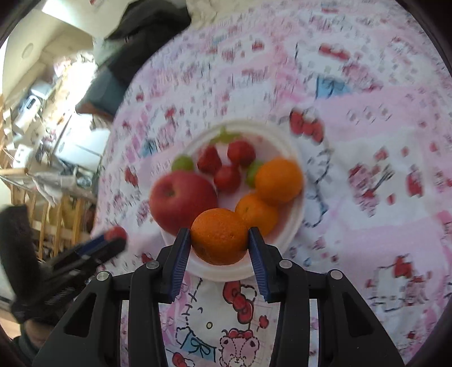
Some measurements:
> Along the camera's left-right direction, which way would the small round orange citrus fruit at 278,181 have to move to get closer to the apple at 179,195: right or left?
left
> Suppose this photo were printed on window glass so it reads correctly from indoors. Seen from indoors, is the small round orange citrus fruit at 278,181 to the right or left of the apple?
right
